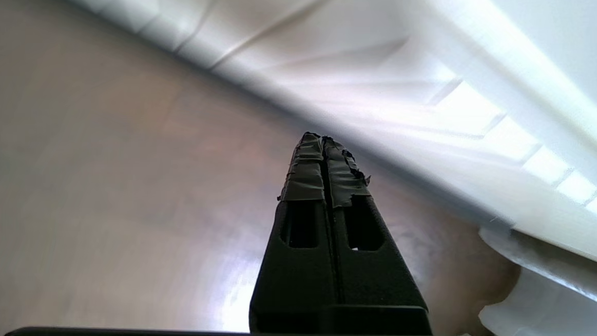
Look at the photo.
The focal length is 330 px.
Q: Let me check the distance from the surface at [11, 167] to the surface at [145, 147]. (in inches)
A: 6.2
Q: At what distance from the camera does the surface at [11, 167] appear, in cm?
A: 40.0
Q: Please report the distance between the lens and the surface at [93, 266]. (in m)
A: 0.461
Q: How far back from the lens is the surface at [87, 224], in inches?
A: 17.6
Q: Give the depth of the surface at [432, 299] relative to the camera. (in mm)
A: 736
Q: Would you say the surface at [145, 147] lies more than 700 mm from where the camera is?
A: No
